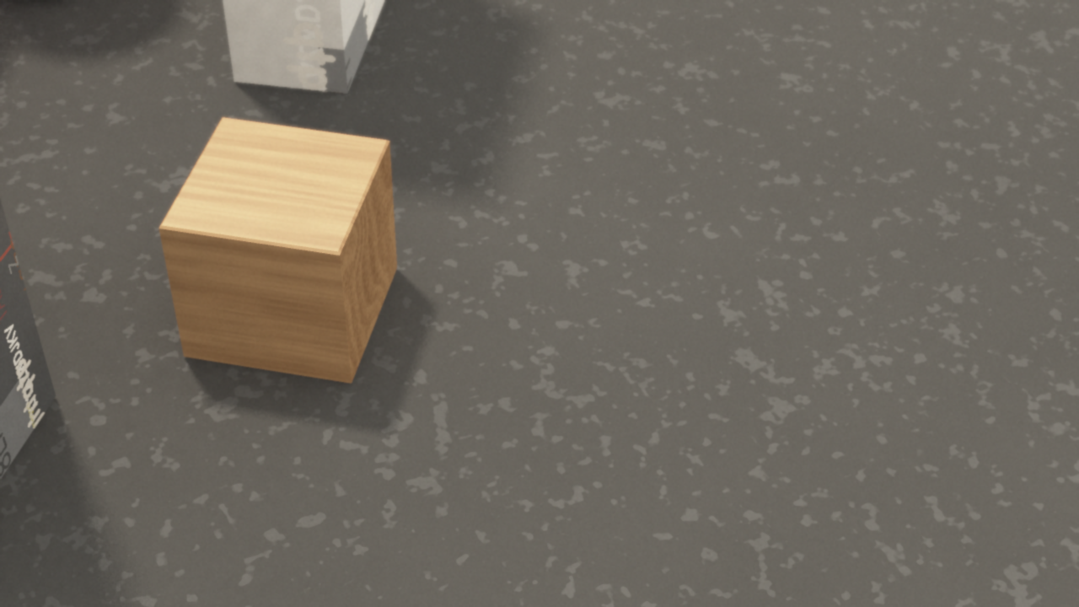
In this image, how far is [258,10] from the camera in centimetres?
48.0

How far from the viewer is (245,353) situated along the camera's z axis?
40.7cm

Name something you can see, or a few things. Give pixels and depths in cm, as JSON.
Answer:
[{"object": "cube", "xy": [282, 249], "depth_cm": 37.8}]

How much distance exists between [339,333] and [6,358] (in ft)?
0.26

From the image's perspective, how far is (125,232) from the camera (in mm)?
448

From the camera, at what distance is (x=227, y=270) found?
0.39 meters

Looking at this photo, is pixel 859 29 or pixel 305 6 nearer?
pixel 305 6

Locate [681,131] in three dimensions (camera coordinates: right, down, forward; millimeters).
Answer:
(44, -53, 487)

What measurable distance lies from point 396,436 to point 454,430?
1.5 cm

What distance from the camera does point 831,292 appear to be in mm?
436

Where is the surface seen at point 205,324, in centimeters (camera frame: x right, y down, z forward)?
(-8.5, 0.5, 40.2)

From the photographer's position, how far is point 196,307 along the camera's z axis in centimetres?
39.8

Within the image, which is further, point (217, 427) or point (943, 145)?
point (943, 145)

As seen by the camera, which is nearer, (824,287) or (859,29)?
(824,287)

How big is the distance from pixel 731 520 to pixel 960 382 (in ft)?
0.26

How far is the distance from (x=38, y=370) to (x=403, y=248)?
10.7 centimetres

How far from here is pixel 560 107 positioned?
49.5 centimetres

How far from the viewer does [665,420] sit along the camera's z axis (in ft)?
1.31
